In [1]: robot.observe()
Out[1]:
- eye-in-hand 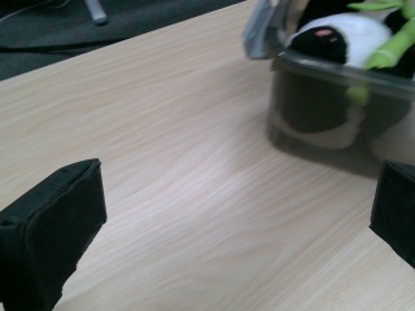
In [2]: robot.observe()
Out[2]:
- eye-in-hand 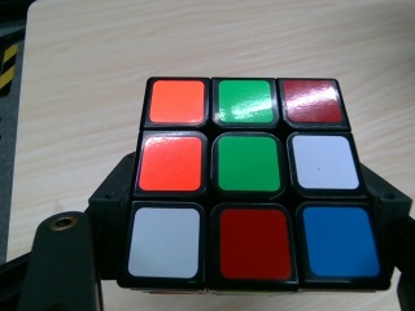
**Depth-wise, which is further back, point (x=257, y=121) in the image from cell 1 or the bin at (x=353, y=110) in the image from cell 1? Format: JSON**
{"estimate": "point (x=257, y=121) in the image from cell 1"}

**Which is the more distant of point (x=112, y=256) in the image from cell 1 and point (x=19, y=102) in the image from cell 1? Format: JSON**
{"estimate": "point (x=19, y=102) in the image from cell 1"}

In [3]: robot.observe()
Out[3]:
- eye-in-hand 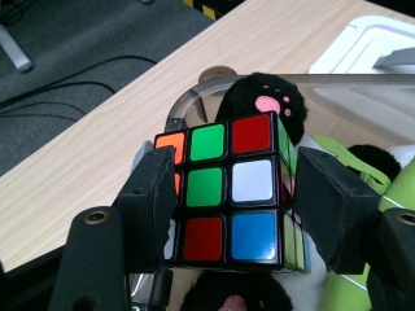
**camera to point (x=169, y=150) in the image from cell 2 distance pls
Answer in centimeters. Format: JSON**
{"estimate_cm": 8.0}

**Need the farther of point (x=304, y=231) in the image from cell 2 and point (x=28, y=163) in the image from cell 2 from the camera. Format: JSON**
{"estimate": "point (x=28, y=163) in the image from cell 2"}

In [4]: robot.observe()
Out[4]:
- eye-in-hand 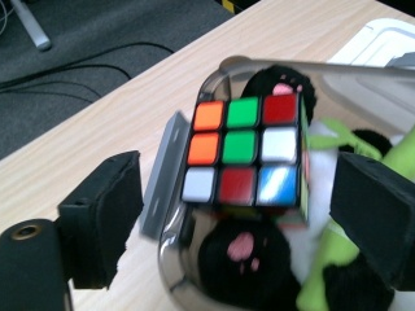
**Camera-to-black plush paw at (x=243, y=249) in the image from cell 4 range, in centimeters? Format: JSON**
{"estimate_cm": 12.9}

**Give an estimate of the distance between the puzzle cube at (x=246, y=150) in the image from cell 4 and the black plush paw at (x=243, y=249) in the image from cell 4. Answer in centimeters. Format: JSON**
{"estimate_cm": 4.6}

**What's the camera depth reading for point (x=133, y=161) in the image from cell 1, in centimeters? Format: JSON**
{"estimate_cm": 30.4}

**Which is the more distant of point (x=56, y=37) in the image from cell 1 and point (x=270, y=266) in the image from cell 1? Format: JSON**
{"estimate": "point (x=56, y=37) in the image from cell 1"}

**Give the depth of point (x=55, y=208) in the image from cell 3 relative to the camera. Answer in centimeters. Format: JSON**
{"estimate_cm": 28.5}

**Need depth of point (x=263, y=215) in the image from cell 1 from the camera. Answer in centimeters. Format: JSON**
{"estimate_cm": 26.7}

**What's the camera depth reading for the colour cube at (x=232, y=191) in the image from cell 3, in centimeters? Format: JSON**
{"estimate_cm": 9.9}

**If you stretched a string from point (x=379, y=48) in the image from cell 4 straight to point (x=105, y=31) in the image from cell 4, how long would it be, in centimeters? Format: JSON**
{"estimate_cm": 144.3}

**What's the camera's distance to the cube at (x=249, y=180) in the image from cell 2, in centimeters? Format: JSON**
{"estimate_cm": 7.5}

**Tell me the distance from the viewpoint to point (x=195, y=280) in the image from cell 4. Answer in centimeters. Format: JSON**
{"estimate_cm": 13.0}

